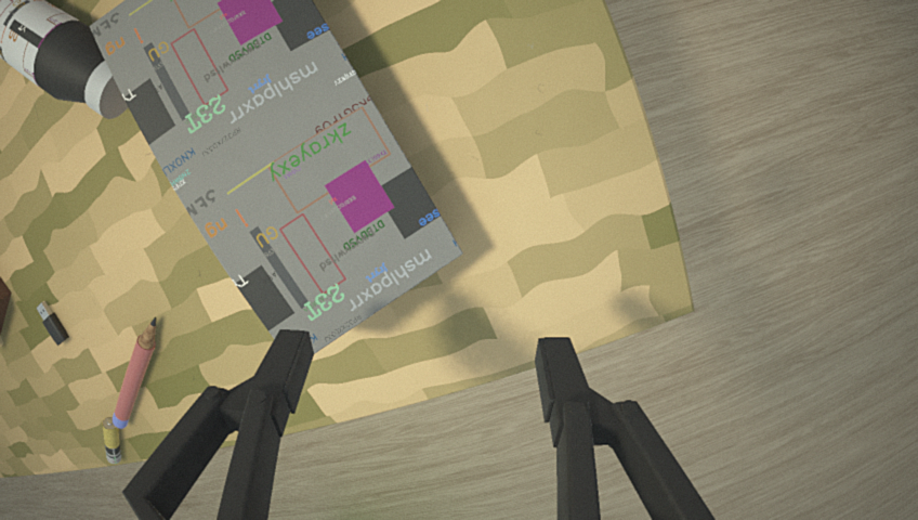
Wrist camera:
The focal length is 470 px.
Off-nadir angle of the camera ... 22 degrees
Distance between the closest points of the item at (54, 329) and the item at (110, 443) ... 7cm
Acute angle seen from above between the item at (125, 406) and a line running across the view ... 51 degrees
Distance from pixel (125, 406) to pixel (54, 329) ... 8cm
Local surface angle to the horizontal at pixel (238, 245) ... 25 degrees
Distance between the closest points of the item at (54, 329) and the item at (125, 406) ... 6cm
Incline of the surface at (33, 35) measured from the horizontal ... 26 degrees
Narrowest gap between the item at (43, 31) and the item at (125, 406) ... 13cm
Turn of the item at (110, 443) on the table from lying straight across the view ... 66 degrees
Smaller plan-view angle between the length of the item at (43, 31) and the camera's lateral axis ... 32 degrees
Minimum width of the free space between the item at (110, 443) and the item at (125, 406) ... 1cm
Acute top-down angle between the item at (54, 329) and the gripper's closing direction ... 62 degrees
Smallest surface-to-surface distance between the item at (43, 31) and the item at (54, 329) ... 17cm
